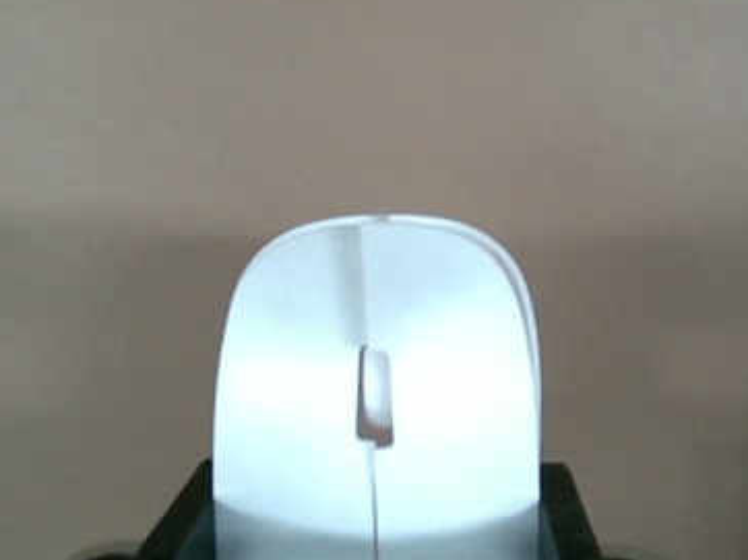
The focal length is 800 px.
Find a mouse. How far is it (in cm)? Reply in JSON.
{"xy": [379, 414], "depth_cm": 13.5}
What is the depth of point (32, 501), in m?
0.231
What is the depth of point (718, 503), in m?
0.236
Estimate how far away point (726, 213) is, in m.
0.229
